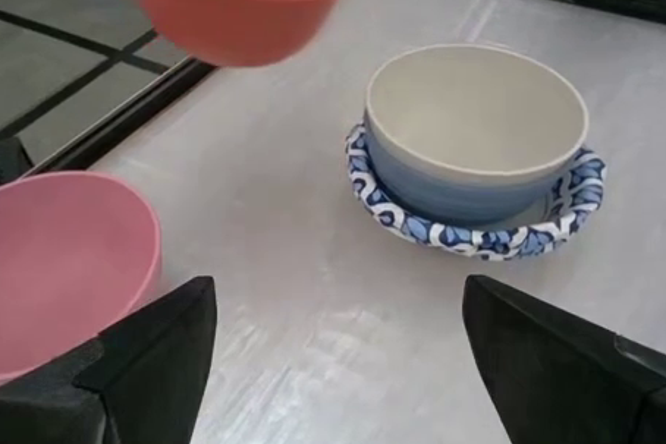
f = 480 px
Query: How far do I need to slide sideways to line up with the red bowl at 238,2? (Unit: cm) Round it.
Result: left: 4 cm
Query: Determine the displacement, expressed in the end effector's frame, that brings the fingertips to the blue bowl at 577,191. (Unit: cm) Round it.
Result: right: 19 cm, down: 4 cm, forward: 22 cm
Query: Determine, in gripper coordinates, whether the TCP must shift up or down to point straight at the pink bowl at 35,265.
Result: down
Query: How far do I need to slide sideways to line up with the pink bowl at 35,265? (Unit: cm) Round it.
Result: left: 19 cm
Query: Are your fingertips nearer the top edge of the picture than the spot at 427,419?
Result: yes
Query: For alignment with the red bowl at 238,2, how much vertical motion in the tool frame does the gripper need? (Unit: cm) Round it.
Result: up: 8 cm
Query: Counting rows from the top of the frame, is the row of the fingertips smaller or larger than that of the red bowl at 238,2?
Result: larger
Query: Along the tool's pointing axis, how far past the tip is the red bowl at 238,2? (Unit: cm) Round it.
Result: approx. 19 cm
